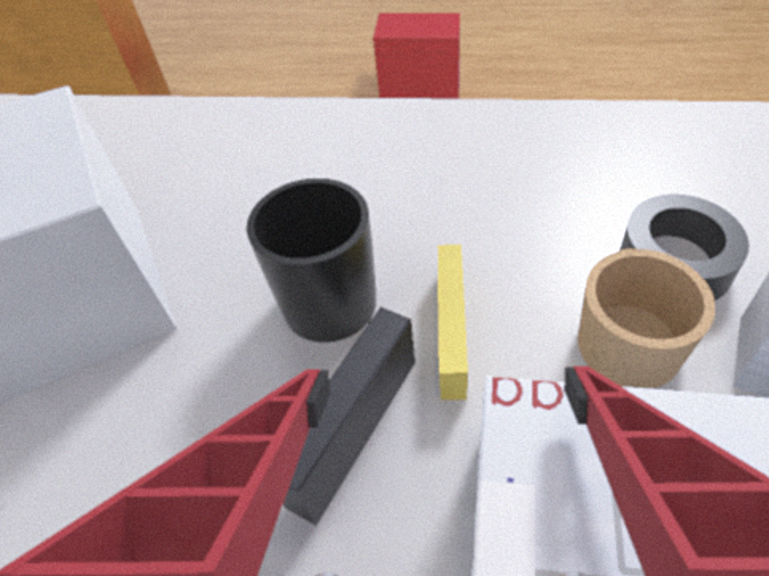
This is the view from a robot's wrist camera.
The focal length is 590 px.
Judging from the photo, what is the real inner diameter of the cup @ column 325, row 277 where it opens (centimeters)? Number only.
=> 4.0
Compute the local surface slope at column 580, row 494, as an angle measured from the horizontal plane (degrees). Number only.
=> 0
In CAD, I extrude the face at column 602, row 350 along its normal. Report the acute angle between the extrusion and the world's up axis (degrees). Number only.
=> 86
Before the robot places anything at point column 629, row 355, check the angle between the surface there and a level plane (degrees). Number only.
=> 86
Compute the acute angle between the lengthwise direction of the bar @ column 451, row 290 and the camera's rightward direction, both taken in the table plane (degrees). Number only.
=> 87
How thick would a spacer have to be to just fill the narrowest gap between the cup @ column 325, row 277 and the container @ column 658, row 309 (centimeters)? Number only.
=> 8.2
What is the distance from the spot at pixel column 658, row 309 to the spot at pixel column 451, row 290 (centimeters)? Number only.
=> 8.6
